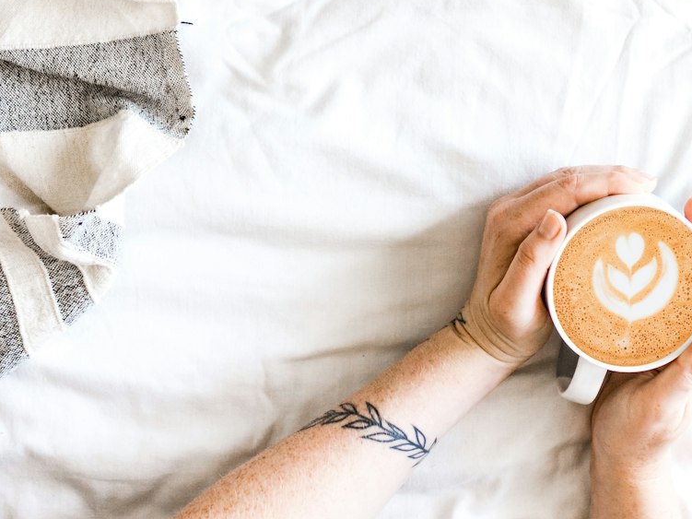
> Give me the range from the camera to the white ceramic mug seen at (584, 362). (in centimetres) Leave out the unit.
78.9
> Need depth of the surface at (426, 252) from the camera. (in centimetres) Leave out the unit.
84.0
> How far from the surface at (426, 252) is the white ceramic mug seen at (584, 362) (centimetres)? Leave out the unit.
11.5
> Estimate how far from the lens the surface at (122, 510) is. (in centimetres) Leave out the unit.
82.2
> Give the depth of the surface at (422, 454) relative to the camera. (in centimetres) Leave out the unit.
81.7
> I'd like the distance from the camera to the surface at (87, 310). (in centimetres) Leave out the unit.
81.6
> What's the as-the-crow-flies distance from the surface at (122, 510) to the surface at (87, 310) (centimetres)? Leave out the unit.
11.4
